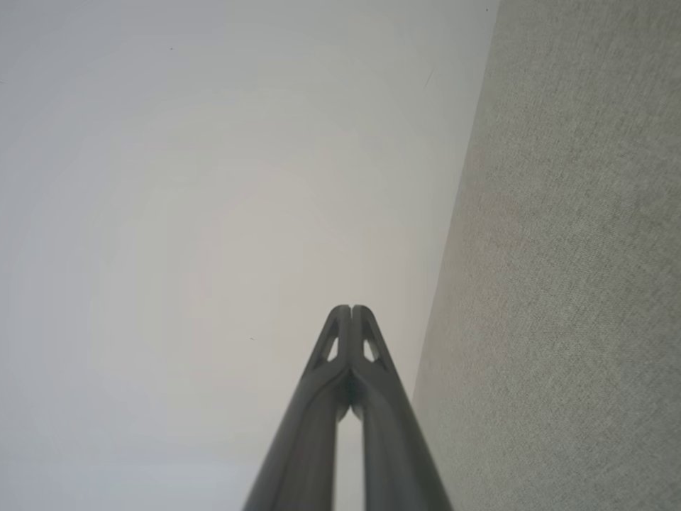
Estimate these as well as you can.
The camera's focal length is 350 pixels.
(1) Of the spot at pixel 232,160 and the spot at pixel 617,427, which has the smaller depth?
[A] the spot at pixel 232,160 [B] the spot at pixel 617,427
Solution: [B] the spot at pixel 617,427
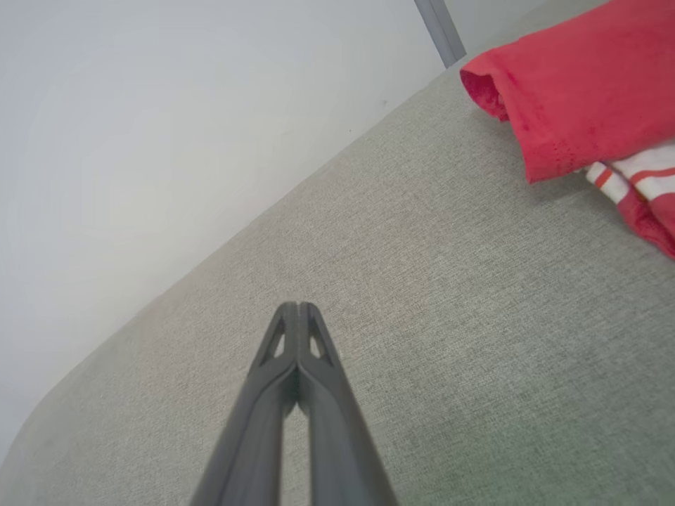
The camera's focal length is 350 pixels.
(2) Of the spot at pixel 105,151 and the spot at pixel 631,24, which has the smaller depth?
[A] the spot at pixel 105,151 [B] the spot at pixel 631,24
Solution: [B] the spot at pixel 631,24
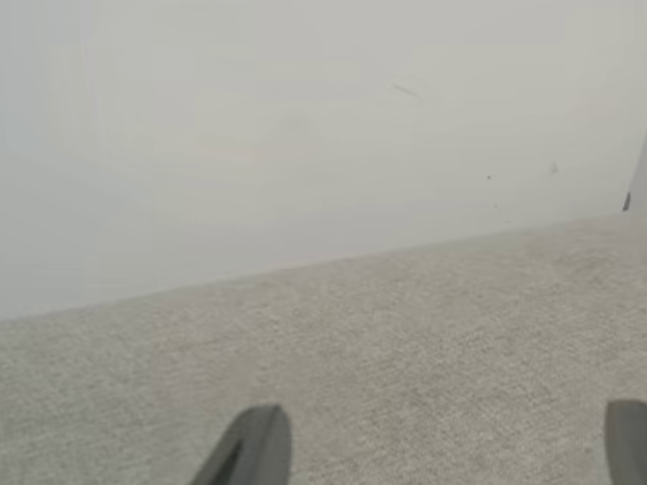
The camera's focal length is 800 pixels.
(3) Of the spot at pixel 60,442 and the spot at pixel 88,198, which has the smaller depth?
[A] the spot at pixel 88,198 [B] the spot at pixel 60,442
Solution: [B] the spot at pixel 60,442
